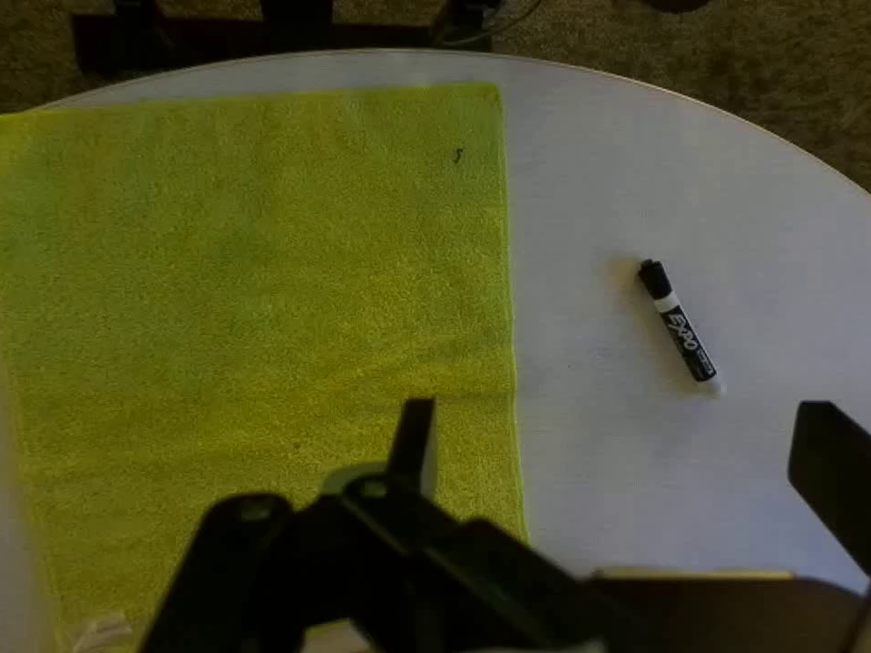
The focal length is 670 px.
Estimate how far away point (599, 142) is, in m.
0.464
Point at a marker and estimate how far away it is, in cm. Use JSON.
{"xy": [680, 326], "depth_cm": 49.6}
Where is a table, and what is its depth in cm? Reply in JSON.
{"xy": [616, 164], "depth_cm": 47.0}
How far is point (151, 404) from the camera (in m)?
0.423
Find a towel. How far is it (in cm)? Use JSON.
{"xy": [252, 271], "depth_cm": 42.4}
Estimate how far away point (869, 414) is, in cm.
55.3
